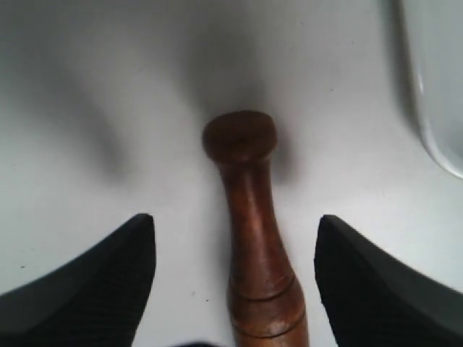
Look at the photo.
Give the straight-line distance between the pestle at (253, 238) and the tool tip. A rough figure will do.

1 cm

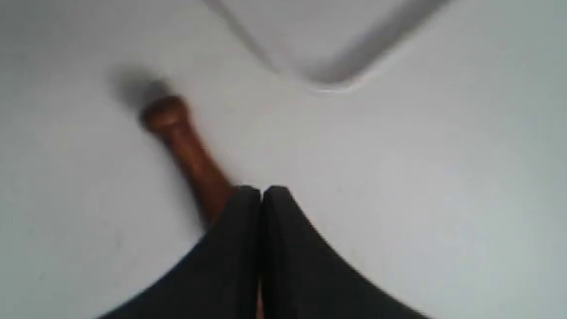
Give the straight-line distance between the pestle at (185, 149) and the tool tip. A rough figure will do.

13 cm

